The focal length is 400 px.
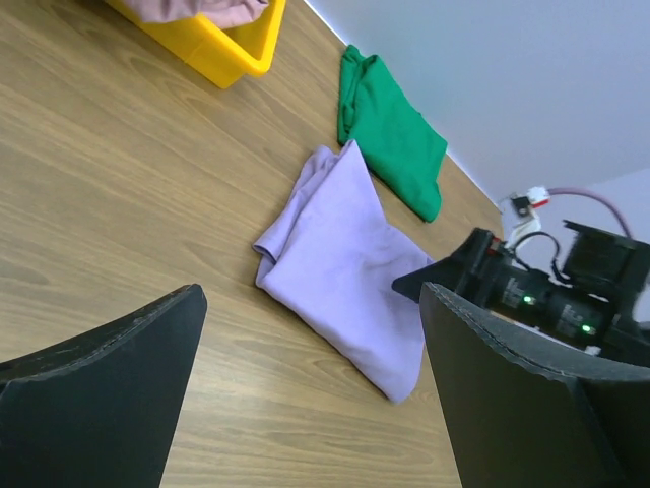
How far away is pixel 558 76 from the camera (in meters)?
0.675

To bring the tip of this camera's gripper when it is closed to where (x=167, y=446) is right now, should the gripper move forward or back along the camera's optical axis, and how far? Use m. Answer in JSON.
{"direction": "back", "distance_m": 0.032}

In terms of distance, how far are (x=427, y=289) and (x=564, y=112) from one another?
0.764 meters

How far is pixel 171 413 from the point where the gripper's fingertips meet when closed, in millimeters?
61

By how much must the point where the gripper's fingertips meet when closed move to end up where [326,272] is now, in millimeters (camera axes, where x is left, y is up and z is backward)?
(-5, -10, -305)

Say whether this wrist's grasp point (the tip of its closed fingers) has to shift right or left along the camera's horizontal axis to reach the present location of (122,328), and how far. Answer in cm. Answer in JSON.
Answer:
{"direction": "left", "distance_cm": 4.6}

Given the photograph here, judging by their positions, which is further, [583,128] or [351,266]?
[583,128]

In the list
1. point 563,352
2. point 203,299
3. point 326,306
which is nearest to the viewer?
point 563,352

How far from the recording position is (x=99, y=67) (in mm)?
326

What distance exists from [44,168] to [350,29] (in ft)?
1.736

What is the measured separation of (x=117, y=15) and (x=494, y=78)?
23.47 inches

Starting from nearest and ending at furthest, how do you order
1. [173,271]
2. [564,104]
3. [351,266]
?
[173,271], [351,266], [564,104]

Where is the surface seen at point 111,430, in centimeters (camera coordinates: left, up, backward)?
(4.8, -4.0, -8.7)

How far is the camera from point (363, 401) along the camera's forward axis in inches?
17.54

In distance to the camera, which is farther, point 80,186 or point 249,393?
point 249,393

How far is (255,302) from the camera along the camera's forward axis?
37.6 centimetres

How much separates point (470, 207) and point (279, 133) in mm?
528

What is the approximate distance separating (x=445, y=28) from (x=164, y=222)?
0.545m

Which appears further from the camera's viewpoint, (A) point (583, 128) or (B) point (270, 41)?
(A) point (583, 128)

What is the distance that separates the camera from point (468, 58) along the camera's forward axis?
26.19 inches

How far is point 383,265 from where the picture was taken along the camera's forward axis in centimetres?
52.3

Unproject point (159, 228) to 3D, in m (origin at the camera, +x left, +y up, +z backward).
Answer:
(0.139, 0.018, -0.327)

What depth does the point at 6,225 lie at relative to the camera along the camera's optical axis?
0.252 metres

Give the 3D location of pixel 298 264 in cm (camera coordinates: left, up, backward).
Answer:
(3.1, -1.6, -41.8)

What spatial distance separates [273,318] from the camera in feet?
1.268

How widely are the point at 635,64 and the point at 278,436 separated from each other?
0.776 m

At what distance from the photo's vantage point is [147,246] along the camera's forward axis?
0.316m
